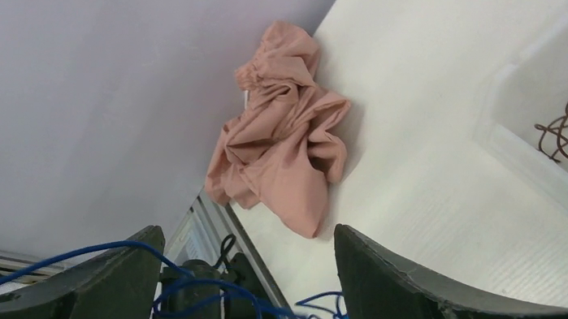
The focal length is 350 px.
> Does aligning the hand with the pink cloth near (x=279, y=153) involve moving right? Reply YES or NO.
YES
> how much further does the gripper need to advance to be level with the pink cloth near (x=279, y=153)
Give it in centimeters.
~26.7 cm
